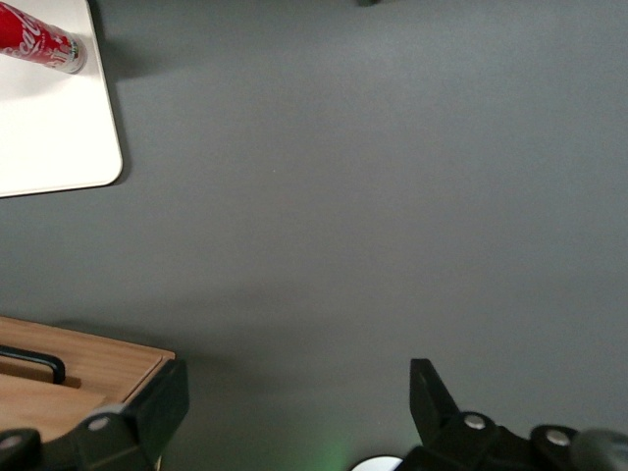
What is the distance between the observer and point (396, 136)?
53.1 cm

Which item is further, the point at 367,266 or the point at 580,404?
the point at 580,404

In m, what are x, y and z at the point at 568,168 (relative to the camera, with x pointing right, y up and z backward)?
(0.360, 0.098, -0.538)

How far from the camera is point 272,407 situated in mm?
624

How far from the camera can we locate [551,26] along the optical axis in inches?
19.65

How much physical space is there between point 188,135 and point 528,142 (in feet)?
1.57

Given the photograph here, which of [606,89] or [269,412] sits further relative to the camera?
[269,412]

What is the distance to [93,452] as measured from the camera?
84 mm

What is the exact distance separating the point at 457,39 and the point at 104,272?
61.1 centimetres

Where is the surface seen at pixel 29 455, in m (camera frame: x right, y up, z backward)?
(-0.069, -0.053, -0.090)

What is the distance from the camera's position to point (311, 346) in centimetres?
60.0

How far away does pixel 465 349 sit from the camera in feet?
1.97

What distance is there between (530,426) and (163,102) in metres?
0.77

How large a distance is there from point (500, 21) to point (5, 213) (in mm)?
755

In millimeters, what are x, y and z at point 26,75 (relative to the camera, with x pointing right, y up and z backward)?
(-400, 221, -513)

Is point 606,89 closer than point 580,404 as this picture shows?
Yes

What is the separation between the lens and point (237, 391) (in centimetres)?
61.8

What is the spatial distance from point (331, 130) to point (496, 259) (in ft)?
1.03

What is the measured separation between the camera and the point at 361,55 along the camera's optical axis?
508mm

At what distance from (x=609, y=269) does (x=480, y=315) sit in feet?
0.68

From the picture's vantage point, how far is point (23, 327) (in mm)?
576
